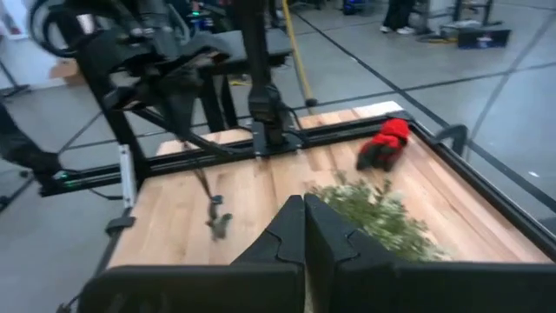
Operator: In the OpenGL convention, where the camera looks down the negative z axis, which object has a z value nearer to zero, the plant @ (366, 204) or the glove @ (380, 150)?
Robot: the plant
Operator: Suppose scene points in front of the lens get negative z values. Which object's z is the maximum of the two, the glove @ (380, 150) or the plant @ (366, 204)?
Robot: the plant
